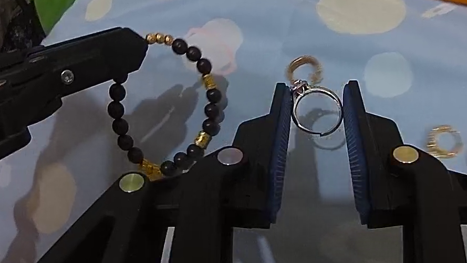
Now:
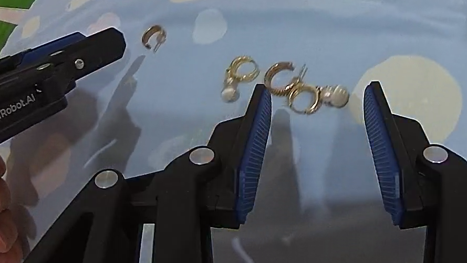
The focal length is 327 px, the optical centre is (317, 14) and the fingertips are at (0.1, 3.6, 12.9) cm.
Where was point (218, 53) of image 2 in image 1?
[406, 113]
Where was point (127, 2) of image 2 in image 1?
[253, 10]
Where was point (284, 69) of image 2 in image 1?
out of view
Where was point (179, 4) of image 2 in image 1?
[343, 35]
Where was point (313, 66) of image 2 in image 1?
out of view
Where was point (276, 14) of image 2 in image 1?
out of view
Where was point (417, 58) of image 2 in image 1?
out of view
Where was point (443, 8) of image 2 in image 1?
out of view
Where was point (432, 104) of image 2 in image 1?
out of view
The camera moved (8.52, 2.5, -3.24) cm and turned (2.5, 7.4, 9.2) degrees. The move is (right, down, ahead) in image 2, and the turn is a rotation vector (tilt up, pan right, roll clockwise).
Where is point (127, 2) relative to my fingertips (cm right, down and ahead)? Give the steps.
In image 1: (253, 10)
Lens distortion: too large to triangulate
Estimated depth ≈ 23.3 cm
Right of the camera ≈ -15.4 cm
Down from the camera ≈ -1.0 cm
Offset = (right, down, depth) - fingertips = (-15.4, -1.0, 23.3) - (0.1, 3.6, 12.9) = (-15.5, -4.6, 10.4) cm
Would the fingertips close on that exact spot? no
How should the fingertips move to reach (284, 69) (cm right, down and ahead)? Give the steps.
In image 1: out of view, so can't triangulate
Estimated depth ≈ 15.9 cm
Right of the camera = (x - centre x) × depth / focal length = (284 - 317) × 15.9 / 327 = -1.6 cm
Down from the camera = (y - centre y) × depth / focal length = (69 - 14) × 15.9 / 327 = 2.7 cm
Offset = (right, down, depth) - fingertips = (-1.6, 2.7, 15.9) - (0.1, 3.6, 12.9) = (-1.7, -0.9, 3.0) cm
Would the fingertips close on that exact spot? no
